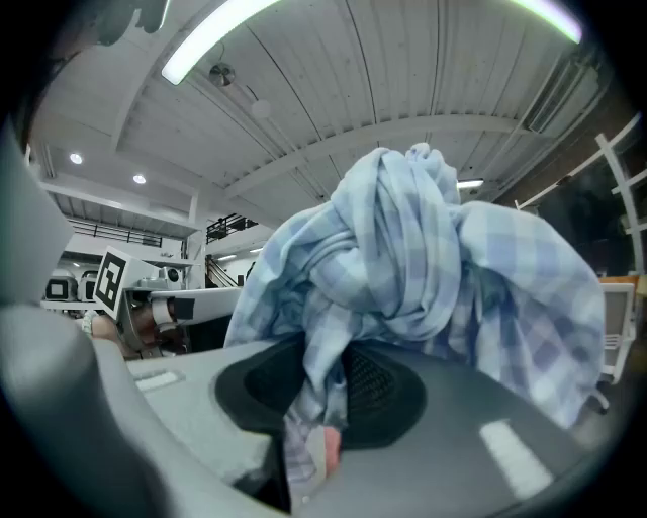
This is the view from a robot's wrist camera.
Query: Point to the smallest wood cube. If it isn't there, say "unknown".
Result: unknown
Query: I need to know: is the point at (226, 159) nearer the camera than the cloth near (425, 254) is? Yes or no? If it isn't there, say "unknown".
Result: No.
